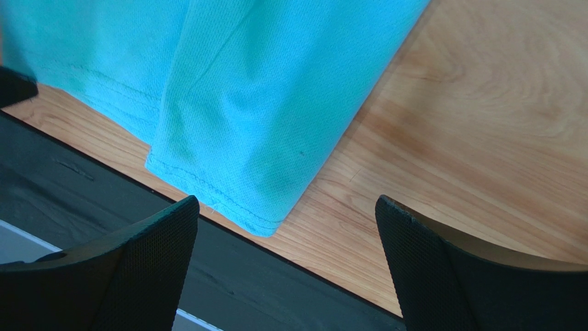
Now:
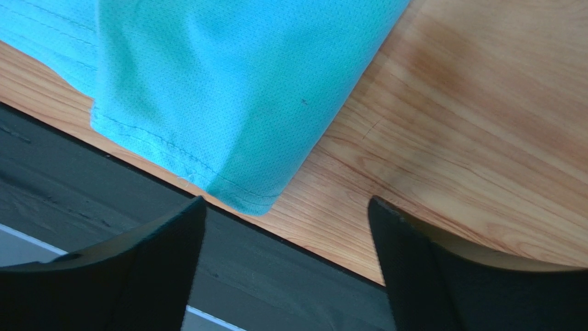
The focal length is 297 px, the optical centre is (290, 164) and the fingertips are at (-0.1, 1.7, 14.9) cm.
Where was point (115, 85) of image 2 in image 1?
[168, 139]
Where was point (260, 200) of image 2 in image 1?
[268, 224]
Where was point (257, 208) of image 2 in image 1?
[265, 231]
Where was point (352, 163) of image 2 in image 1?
[342, 199]
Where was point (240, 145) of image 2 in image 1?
[254, 183]
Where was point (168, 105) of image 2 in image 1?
[203, 152]
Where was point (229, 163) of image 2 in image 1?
[245, 196]
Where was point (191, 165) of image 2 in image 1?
[217, 196]
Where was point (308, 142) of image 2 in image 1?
[304, 181]
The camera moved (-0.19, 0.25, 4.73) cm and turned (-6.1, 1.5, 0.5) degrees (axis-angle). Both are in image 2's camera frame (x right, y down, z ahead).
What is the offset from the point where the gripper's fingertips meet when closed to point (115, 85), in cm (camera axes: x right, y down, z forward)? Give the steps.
Same point in image 1: (168, 139)
Lens distortion: small
Corrected for the turn = (168, 139) rotated by (6.1, -1.5, -0.5) degrees = (157, 107)
Disparity in x = 157 - 115 = 42 px
Pixels from centre = 157 - 290 = -133 px
Depth = (focal length * move right - pixels from centre * move ahead) / disparity = (297 * (-0.19) - (-133) * 4.73) / 42 = (-56.43 - (-629.09)) / 42 = 572.66 / 42 = 13.6 cm
Right of the camera = (x - centre x) * depth / focal length = (115 - 290) * 13.6 / 297 = -8.0 cm
Down from the camera = (y - centre y) * depth / focal length = (85 - 164) * 13.6 / 297 = -3.6 cm
From the fingertips = (right, down, depth) - fingertips = (-8.0, -3.6, 13.6) - (-0.1, 1.7, 14.9) = (-7.9, -5.3, -1.3) cm
If I closed now, would that point be between the fingertips? no
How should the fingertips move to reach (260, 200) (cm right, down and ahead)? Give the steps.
Same point in image 1: (268, 224)
Lens distortion: small
Corrected for the turn = (268, 224) rotated by (6.1, -1.5, -0.5) degrees = (261, 192)
Disparity in y = 192 - 200 = -8 px, too small to triangulate
Depth ~ 14.8 cm
Right of the camera = (x - centre x) * depth / focal length = (260 - 290) * 14.8 / 297 = -1.5 cm
Down from the camera = (y - centre y) * depth / focal length = (200 - 164) * 14.8 / 297 = 1.8 cm
From the fingertips = (right, down, depth) - fingertips = (-1.5, 1.8, 14.8) - (-0.1, 1.7, 14.9) = (-1.4, 0.1, -0.1) cm
If I closed now, would that point be between the fingertips? yes
